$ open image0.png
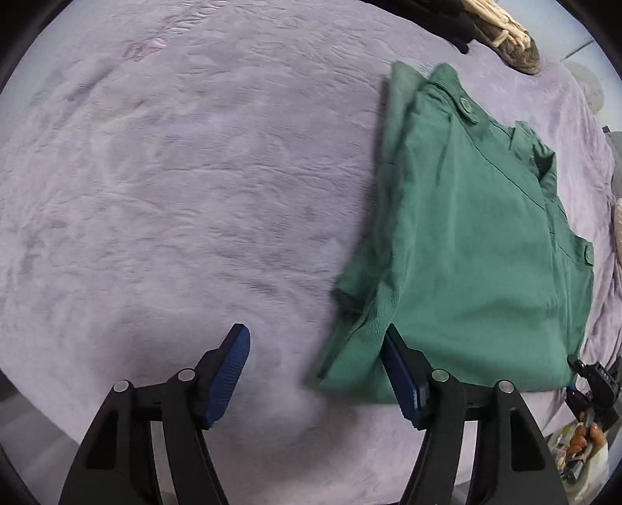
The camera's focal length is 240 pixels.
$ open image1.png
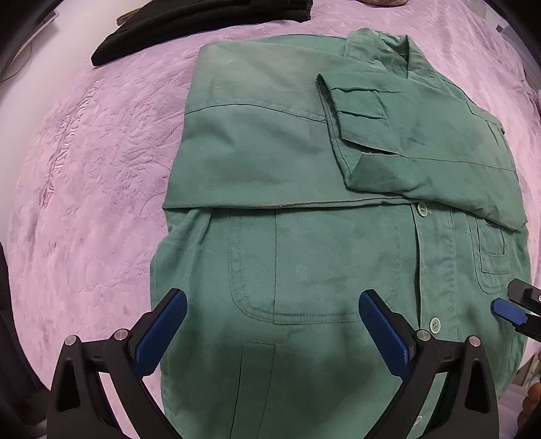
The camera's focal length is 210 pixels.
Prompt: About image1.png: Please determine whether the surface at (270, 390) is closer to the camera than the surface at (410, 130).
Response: yes

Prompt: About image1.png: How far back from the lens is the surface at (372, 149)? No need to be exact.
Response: 167 mm

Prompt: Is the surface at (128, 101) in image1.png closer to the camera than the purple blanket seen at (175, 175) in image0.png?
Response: no

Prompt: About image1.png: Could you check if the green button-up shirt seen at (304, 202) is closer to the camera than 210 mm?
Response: yes

